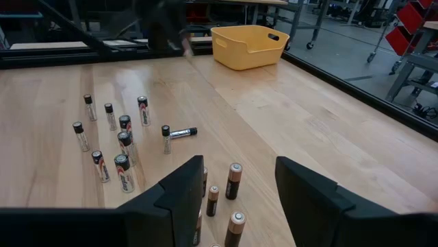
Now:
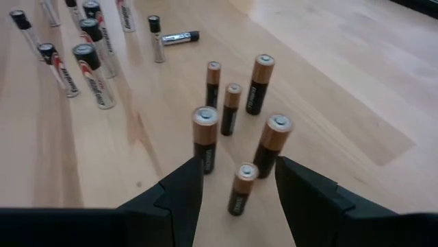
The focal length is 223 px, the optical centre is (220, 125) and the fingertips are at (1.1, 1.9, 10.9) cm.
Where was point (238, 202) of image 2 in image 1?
out of view
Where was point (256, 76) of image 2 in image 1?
[231, 177]
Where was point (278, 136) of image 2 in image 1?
[237, 226]
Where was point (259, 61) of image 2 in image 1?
[232, 169]
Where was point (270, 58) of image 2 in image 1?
[239, 166]
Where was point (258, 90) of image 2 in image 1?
[232, 185]
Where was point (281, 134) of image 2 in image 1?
[239, 225]
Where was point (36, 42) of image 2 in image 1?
[84, 140]
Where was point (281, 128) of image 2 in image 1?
[239, 221]
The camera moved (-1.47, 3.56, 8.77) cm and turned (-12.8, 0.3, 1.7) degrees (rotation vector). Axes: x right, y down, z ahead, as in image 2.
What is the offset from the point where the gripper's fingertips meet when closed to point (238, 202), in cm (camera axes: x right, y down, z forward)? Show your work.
Match in image 1: out of view, so can't triangulate
Depth by eye ≈ 11.7 cm
Right of the camera = (x - centre x) · depth / focal length = (238 - 220) · 11.7 / 223 = 0.9 cm
Down from the camera = (y - centre y) · depth / focal length = (202 - 125) · 11.7 / 223 = 4.0 cm
From the fingertips = (right, down, depth) - fingertips = (0.9, 4.0, 11.7) - (1.1, 1.9, 10.9) = (-0.2, 2.1, 0.8) cm
Between the fingers? no
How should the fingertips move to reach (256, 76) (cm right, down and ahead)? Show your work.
Match in image 1: (231, 177)
Lens distortion: small
Without the rotation = (231, 177) rotated by (12.8, -0.3, -1.7) degrees = (230, 126)
Shift in y = 126 - 76 = 50 px
Pixels from centre = 126 - 125 = 1 px
Depth = (focal length · move down - pixels from centre · move ahead) / shift = (223 · 3.56 - 1 · 8.77) / 50 = (793.88 - 8.77) / 50 = 785.11 / 50 = 15.7 cm
Right of the camera = (x - centre x) · depth / focal length = (256 - 220) · 15.7 / 223 = 2.5 cm
Down from the camera = (y - centre y) · depth / focal length = (76 - 125) · 15.7 / 223 = -3.4 cm
From the fingertips = (right, down, depth) - fingertips = (2.5, -3.4, 15.7) - (1.1, 1.9, 10.9) = (1.4, -5.3, 4.8) cm
Between the fingers? no
